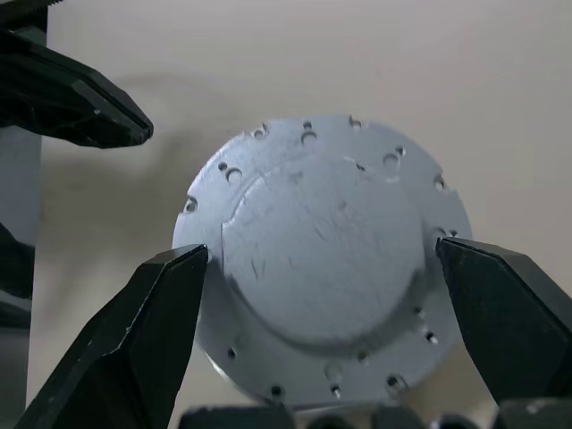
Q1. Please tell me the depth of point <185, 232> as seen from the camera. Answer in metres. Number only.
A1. 0.105

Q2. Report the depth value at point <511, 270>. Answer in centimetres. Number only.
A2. 7.1

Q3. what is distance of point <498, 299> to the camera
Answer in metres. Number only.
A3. 0.073

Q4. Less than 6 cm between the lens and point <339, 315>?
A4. no

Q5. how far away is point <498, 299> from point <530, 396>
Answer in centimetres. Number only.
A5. 1.8

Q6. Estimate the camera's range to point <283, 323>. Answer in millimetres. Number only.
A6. 92

